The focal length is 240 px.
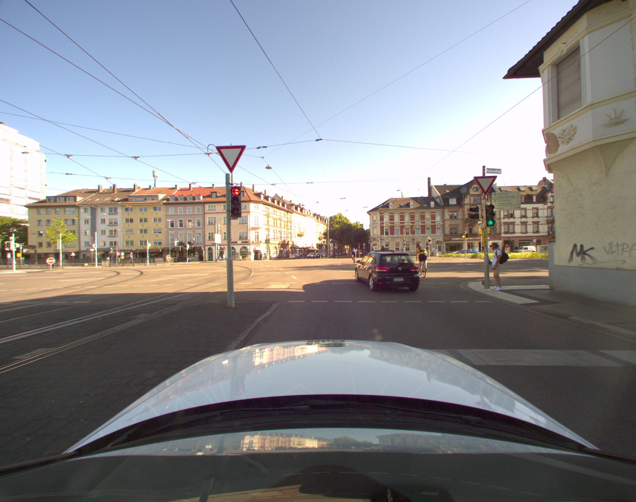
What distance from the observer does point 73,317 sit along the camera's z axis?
216 inches

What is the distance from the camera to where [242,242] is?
191 feet

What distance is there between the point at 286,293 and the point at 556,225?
8932mm

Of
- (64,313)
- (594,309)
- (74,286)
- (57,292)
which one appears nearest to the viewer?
(594,309)

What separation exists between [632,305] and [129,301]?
13.3 meters

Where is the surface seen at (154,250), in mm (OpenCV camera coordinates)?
(-40149, 126, 56946)

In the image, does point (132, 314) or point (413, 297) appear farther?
point (413, 297)

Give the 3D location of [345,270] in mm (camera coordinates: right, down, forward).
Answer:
(1596, 1490, 16860)

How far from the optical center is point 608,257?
615 cm

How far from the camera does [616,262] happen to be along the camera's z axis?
235 inches

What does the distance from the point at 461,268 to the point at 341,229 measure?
52419mm

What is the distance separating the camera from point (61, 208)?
58820 mm

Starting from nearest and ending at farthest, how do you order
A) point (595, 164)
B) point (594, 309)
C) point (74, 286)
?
point (594, 309) → point (595, 164) → point (74, 286)

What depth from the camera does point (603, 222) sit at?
20.5ft

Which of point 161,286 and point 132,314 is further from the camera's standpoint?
point 161,286

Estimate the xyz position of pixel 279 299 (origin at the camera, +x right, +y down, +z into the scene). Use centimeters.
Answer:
(-132, 150, 727)

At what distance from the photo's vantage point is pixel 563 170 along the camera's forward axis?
705cm

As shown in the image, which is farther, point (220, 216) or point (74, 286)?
point (220, 216)

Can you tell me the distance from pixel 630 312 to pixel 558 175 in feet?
14.2

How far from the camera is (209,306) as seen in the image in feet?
20.7

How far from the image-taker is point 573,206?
22.9ft

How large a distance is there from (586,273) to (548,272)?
3.75ft

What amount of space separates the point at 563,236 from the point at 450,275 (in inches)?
254
